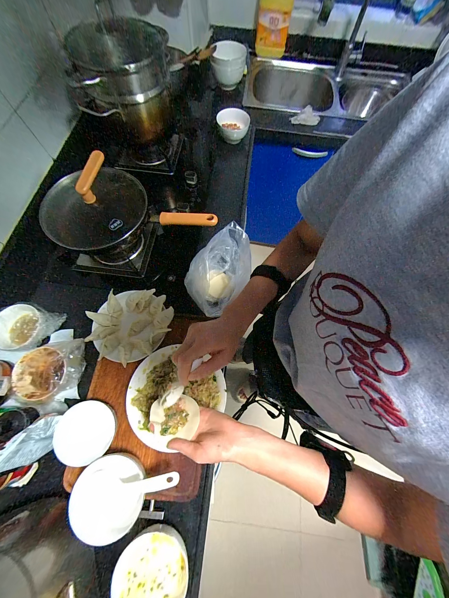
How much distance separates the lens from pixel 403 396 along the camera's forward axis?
6.51 inches

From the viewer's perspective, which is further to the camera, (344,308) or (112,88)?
(112,88)

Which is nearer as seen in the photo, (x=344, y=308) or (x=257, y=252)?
(x=344, y=308)

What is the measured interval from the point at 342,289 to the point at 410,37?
156.6cm

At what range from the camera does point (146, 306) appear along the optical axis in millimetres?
526

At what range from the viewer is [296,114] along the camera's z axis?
0.883 meters

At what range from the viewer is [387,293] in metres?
0.180

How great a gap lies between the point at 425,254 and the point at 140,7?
4.473 feet

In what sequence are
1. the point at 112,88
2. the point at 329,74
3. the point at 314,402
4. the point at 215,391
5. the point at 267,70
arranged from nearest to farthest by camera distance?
the point at 314,402 < the point at 215,391 < the point at 112,88 < the point at 329,74 < the point at 267,70

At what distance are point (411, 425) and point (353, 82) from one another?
1.488m

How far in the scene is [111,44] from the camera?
0.582 m

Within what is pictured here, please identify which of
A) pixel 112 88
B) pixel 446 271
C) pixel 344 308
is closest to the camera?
pixel 446 271

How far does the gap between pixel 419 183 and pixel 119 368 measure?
60.3 centimetres

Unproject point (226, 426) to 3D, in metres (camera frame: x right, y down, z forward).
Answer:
(0.004, 0.204, 0.315)

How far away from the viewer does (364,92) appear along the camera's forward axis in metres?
1.017

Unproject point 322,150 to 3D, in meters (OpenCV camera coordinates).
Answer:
(0.461, -0.685, 0.978)

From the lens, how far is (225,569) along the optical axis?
4.440ft

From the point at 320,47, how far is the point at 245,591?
3137 mm

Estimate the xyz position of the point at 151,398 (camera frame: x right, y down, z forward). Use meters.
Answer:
(-0.158, 0.220, 0.439)

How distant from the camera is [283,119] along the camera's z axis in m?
0.886

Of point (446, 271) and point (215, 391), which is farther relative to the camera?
point (215, 391)

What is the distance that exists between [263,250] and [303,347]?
173.1 cm

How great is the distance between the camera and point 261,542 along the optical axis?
59.05 inches
